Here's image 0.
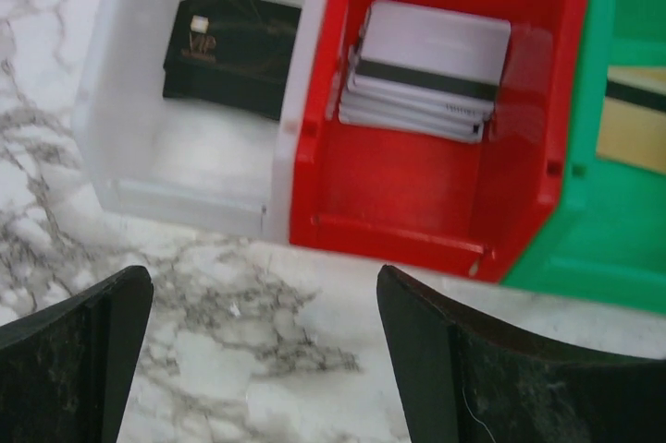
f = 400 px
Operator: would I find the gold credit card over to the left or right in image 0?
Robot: Right
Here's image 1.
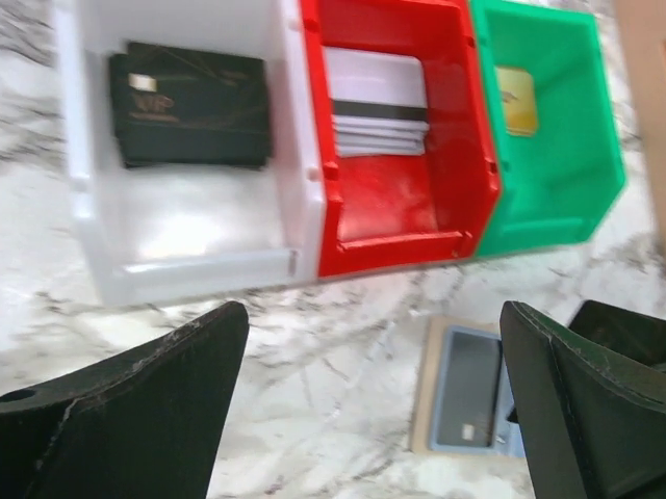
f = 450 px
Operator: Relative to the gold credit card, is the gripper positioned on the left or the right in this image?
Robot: Left
